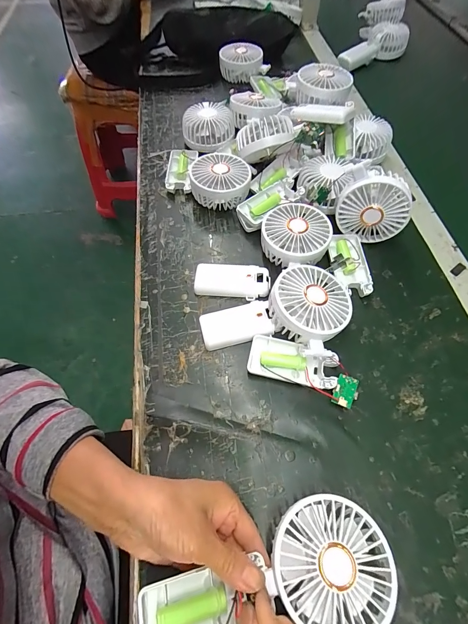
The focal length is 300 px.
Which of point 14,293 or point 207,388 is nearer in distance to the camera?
point 207,388

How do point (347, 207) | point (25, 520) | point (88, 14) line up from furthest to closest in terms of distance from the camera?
point (88, 14)
point (347, 207)
point (25, 520)

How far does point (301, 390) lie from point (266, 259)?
175 millimetres

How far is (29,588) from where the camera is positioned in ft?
0.878

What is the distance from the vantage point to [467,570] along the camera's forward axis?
254 millimetres

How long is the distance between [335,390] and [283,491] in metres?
0.108

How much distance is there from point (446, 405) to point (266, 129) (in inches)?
16.80

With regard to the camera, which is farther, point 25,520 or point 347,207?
point 347,207

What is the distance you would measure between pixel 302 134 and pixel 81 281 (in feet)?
4.092

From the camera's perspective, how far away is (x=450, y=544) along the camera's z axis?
0.861 feet

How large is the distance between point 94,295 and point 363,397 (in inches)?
49.35

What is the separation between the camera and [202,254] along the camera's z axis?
1.362 feet

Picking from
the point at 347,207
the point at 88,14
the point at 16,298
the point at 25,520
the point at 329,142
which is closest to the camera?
the point at 25,520

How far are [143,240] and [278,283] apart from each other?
216 mm

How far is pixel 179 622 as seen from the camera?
8.10 inches

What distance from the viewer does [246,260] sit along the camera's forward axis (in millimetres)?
403

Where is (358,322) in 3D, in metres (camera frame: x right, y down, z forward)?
(0.148, 0.012, 0.362)

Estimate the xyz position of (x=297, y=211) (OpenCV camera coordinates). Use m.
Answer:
(0.086, -0.135, 0.412)

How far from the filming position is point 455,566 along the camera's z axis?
0.255 m

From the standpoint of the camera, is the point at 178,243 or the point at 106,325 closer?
the point at 178,243

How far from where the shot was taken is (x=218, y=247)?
42.3 centimetres

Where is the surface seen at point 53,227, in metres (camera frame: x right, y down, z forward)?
(-0.912, -0.428, 1.541)

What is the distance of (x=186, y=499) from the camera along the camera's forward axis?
225mm
